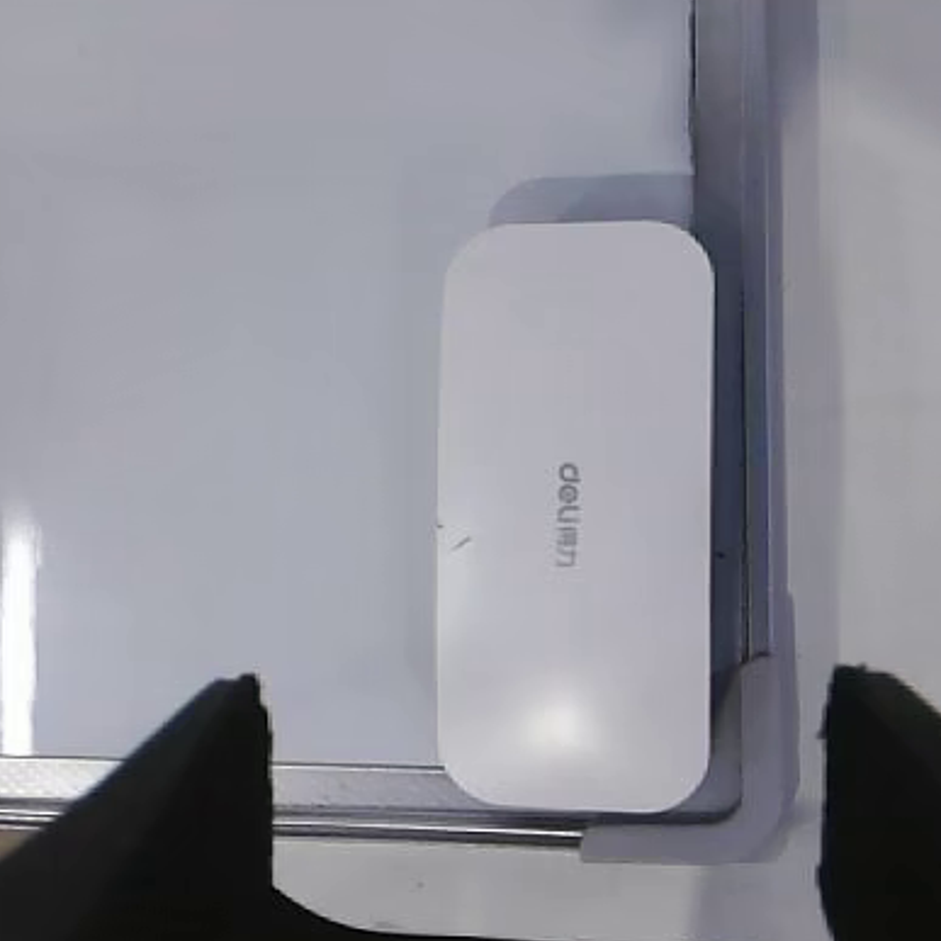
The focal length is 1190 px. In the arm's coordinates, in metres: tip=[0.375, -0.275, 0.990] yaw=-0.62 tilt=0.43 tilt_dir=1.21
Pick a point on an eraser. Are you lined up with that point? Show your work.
Eraser: at (575, 516)
Where the gripper would land: (602, 607)
Gap right in the picture: about -0.006 m
Gap up in the picture: about 0.020 m
Picture right, in the arm's axes = (cos(yaw), sin(yaw)) = (cos(-0.62), sin(-0.62)) = (0.814, -0.581)
Picture up, in the arm's axes = (-sin(yaw), cos(yaw)) = (0.581, 0.814)
Move = gap right * picture right + gap up * picture up = -0.006 * (0.814, -0.581) + 0.020 * (0.581, 0.814) = (0.007, 0.020) m
Target = tip + move = (0.375, -0.275) + (0.007, 0.020) = (0.382, -0.255) m
Distance to move = sqrt(0.007^2 + 0.020^2) = 0.021 m
Lined up (within 0.02 m)? 0.021 >= 0.02, so no
